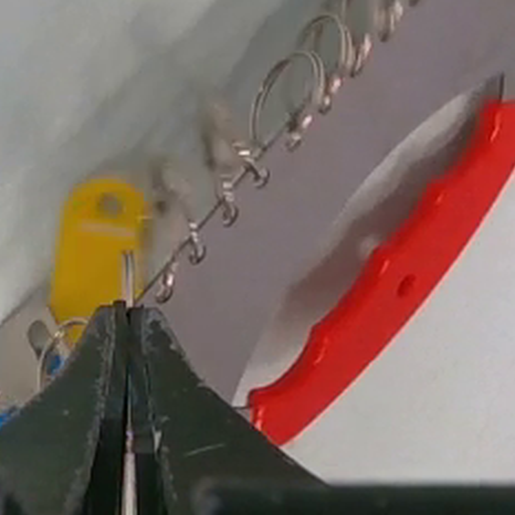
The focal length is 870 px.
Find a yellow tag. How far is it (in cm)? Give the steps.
Location: (104, 213)
Edges: (55, 248), (143, 251)
Size in pixels = √((143 − 55)² + (251 − 248)²) = 88 px
Actual size ≈ 2.1 cm
Depth = focal length × actual size / size in pixels = 870 × 2.1 / 88 = 20.8 cm
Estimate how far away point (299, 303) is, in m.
0.24
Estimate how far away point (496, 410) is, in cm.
27.0
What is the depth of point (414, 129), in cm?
22.1
